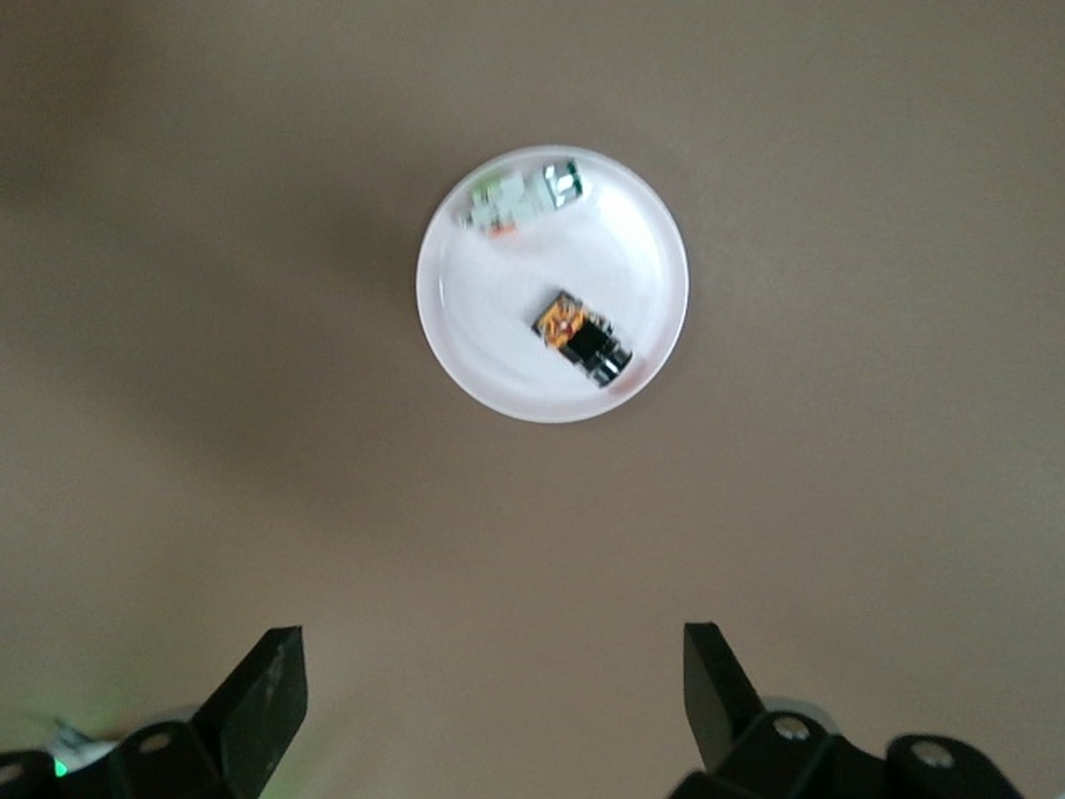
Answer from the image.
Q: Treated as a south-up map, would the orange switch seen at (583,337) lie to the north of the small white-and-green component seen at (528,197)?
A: yes
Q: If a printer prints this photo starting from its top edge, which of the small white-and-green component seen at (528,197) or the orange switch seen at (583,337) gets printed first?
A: the small white-and-green component
